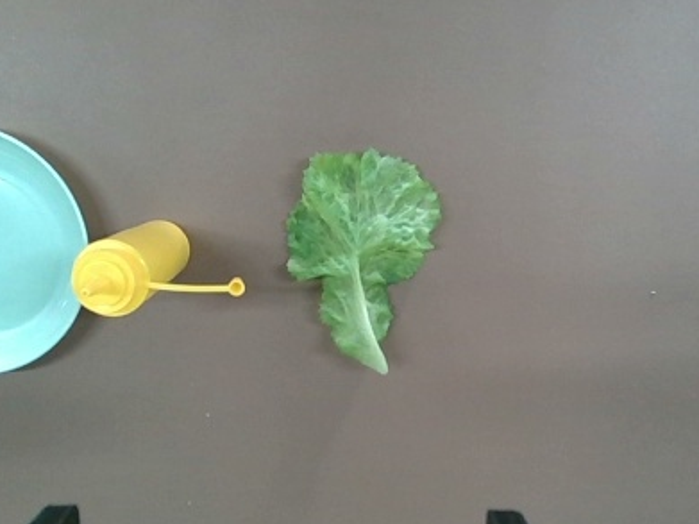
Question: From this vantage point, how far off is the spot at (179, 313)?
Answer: Somewhere near 56.3cm.

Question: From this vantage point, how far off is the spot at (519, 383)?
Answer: Somewhere near 57.6cm.

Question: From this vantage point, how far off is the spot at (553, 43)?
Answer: Somewhere near 53.3cm.

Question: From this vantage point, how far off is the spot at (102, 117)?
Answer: Somewhere near 53.7cm.

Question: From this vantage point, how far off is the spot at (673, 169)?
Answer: Somewhere near 54.9cm.

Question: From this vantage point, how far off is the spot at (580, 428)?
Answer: Somewhere near 58.3cm.

